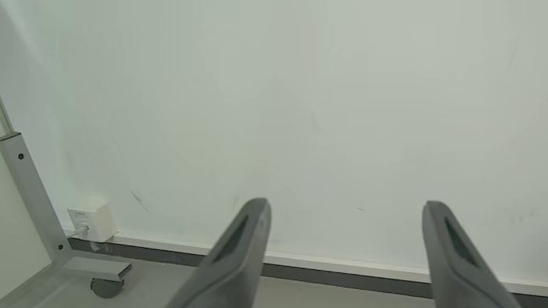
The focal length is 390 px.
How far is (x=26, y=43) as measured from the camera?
3.069ft

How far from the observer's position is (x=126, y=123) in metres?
0.90

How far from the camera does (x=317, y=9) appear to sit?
2.053 feet

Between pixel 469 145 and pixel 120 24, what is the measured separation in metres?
0.67

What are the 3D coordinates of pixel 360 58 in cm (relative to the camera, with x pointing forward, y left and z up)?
(62.1, -13.7, 15.2)

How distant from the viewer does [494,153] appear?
575 millimetres

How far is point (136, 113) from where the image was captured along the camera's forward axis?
87.5 cm

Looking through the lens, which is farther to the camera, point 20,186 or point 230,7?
point 20,186

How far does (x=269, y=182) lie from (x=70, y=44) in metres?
0.48

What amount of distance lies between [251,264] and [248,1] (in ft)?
2.10

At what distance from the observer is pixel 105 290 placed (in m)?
0.92

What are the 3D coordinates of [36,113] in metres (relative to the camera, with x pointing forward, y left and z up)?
(1.012, 0.538, 0.089)

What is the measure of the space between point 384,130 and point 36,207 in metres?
0.74

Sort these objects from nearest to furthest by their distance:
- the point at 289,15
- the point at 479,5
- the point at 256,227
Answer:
1. the point at 256,227
2. the point at 479,5
3. the point at 289,15

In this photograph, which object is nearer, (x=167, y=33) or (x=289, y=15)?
(x=289, y=15)

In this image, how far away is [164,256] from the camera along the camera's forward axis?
1.00m

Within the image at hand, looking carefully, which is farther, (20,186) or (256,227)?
(20,186)

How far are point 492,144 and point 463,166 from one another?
6.0 centimetres

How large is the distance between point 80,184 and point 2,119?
0.23 m

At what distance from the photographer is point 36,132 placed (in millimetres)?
1037

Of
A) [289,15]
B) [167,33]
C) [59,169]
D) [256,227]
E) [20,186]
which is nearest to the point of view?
[256,227]

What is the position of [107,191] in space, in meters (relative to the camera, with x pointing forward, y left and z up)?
(1.016, 0.392, -0.092)

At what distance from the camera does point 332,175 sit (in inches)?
28.59
